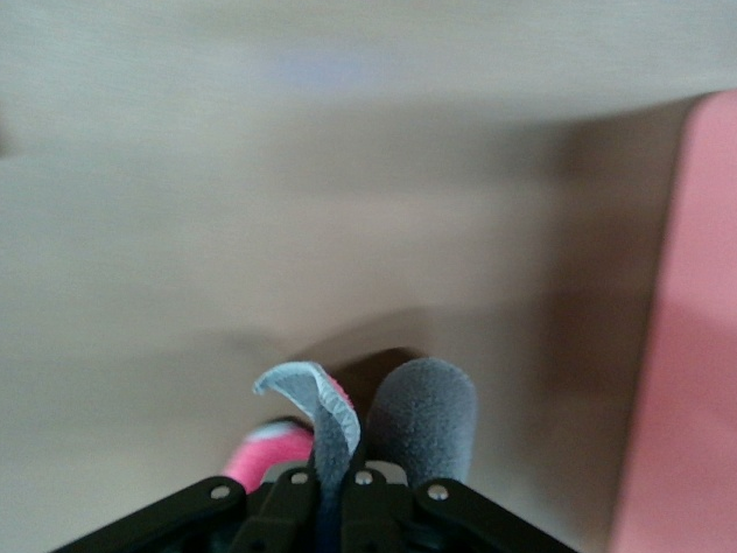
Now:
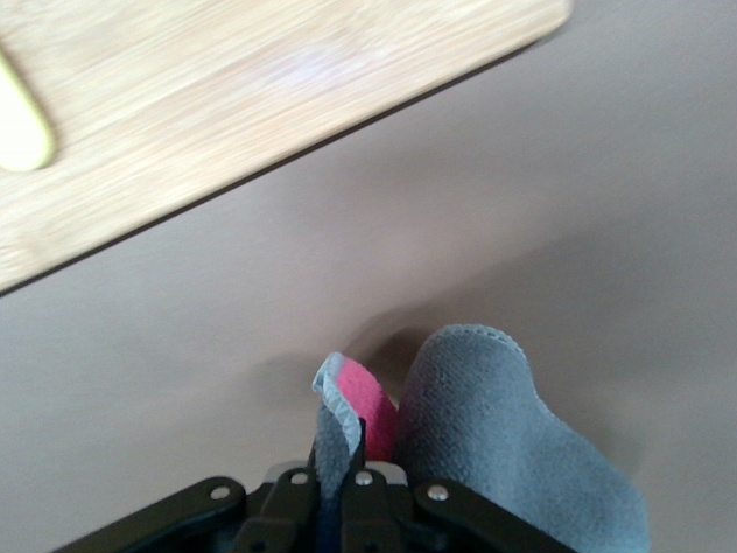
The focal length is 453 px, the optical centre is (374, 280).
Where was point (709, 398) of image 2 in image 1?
hidden
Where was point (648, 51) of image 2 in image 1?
[85, 197]
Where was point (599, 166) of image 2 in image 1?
[35, 289]
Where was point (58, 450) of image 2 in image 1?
out of view
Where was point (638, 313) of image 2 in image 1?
[88, 428]
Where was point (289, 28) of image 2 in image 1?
out of view
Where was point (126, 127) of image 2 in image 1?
out of view
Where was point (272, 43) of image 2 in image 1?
out of view
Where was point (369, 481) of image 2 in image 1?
on the gripper
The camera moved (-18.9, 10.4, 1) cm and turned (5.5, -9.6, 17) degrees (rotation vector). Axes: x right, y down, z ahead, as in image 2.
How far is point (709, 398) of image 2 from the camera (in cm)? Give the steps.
In image 1: hidden, so can't triangulate
Depth ≈ 21.8 cm
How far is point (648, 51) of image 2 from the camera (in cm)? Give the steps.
In image 1: (85, 197)
Lens distortion: small
Without the rotation = (85, 197) rotated by (-5.5, 9.6, -17) degrees = (178, 315)
Shift in x = 178 − 648 = -470 px
Pixels from centre = 178 − 374 = -196 px
Depth = (focal length × move right − pixels from centre × move ahead) ÷ shift = (453 × (-18.9) − (-196) × 1) ÷ (-470) = (-8561.7 − (-196)) ÷ (-470) = -8365.7 ÷ (-470) = 17.8 cm
